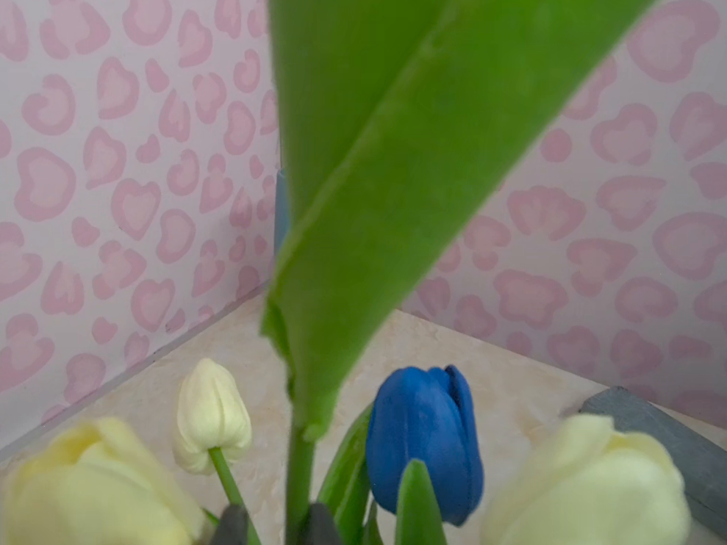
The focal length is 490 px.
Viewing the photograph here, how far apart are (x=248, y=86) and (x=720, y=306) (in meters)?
0.628

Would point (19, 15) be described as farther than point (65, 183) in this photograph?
No

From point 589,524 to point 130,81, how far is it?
0.582 m

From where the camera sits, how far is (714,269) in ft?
2.029

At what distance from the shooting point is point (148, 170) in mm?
577

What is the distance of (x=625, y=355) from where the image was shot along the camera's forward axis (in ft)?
2.293

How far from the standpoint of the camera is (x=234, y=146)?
2.295 feet

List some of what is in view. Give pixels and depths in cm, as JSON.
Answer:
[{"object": "tall blue tulip", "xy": [298, 472], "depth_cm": 10.0}]

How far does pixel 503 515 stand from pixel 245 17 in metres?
0.690

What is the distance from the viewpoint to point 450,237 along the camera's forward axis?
0.255 ft

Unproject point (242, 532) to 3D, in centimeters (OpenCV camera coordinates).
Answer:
(-2.1, 4.1, 8.2)

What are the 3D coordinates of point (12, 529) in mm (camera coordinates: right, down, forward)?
(-67, 46, 85)

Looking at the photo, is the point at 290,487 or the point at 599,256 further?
the point at 599,256

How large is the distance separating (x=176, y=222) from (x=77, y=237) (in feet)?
0.473

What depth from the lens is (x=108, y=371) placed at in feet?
1.951

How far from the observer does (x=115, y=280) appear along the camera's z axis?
0.571m

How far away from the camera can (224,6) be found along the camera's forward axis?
619 mm

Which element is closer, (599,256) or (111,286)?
(111,286)
